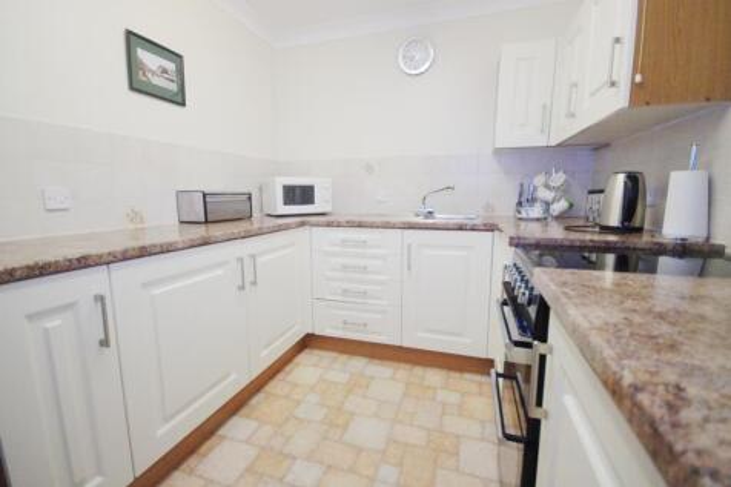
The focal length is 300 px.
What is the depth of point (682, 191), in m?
1.02
